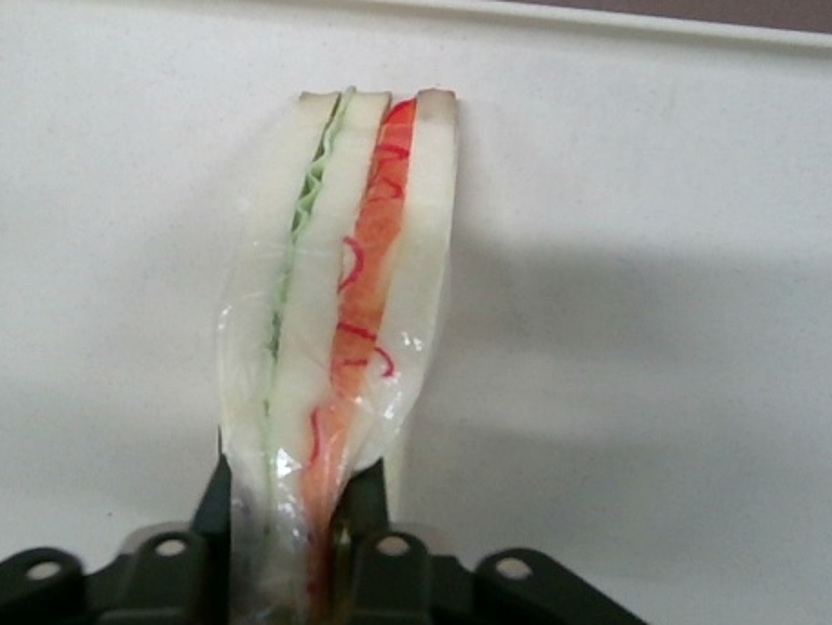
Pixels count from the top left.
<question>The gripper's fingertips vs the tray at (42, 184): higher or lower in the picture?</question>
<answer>lower</answer>
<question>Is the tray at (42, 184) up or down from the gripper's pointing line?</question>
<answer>up</answer>
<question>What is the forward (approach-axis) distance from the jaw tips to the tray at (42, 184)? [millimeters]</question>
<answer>~71 millimeters</answer>
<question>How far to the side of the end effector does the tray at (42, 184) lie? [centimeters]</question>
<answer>8.6 centimeters to the left</answer>
